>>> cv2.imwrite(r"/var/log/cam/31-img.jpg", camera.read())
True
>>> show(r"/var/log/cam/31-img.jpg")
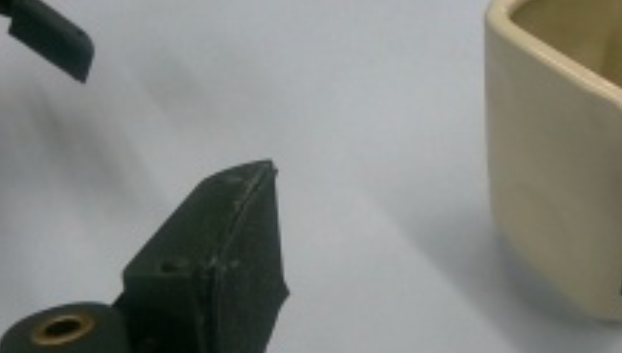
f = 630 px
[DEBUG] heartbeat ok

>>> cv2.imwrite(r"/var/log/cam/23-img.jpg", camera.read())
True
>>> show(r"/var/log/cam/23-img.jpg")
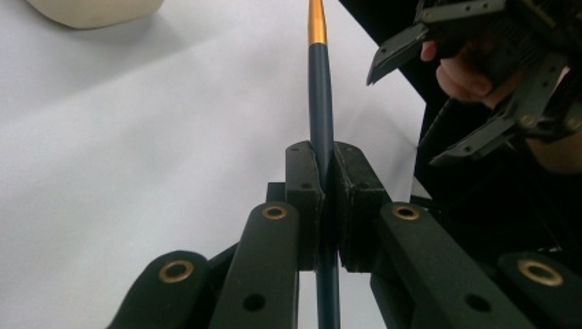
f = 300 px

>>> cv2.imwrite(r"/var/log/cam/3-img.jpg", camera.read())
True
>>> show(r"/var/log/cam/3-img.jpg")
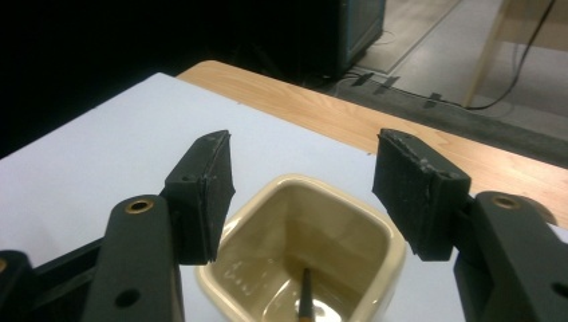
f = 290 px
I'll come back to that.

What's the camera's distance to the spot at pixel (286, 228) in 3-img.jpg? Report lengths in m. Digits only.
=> 0.198
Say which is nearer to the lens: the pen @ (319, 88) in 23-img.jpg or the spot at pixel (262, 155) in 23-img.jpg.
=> pen @ (319, 88) in 23-img.jpg
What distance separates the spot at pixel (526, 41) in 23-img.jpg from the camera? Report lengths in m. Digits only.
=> 0.168
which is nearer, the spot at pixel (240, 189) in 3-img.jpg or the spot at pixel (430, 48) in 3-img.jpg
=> spot at pixel (240, 189) in 3-img.jpg
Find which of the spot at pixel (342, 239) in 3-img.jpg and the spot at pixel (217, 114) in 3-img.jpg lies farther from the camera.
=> spot at pixel (217, 114) in 3-img.jpg
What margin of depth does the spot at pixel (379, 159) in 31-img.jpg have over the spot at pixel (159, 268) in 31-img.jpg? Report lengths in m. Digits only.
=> 0.235
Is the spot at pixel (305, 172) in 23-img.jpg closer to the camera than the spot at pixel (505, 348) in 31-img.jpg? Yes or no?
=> yes
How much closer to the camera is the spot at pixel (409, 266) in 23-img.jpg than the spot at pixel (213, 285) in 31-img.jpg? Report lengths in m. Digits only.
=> 0.021
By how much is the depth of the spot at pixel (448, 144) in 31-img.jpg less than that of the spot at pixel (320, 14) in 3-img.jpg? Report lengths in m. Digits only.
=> 1.114
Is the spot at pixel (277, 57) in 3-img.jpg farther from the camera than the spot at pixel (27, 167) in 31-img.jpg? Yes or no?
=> yes
